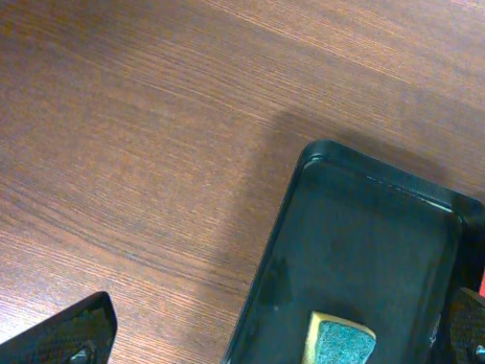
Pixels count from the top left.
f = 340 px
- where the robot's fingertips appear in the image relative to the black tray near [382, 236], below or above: Below
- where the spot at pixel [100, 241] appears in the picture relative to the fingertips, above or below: Above
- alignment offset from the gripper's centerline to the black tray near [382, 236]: Right: 96 millimetres, down: 116 millimetres
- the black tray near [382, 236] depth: 332 millimetres
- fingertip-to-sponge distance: 216 millimetres
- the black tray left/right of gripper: Right
